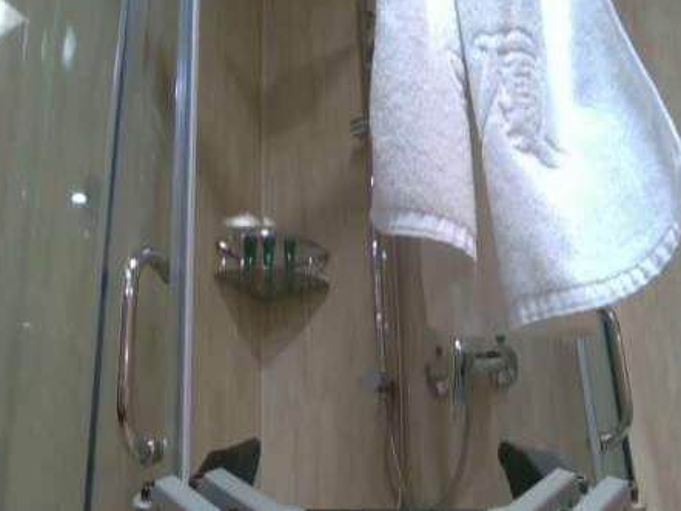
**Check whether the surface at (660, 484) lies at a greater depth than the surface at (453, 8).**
Yes.

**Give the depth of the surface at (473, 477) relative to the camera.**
About 39.5 inches.

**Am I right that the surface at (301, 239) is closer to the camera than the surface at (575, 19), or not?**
No.

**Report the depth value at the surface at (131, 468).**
About 17.0 inches.

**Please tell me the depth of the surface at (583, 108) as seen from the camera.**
About 18.6 inches.

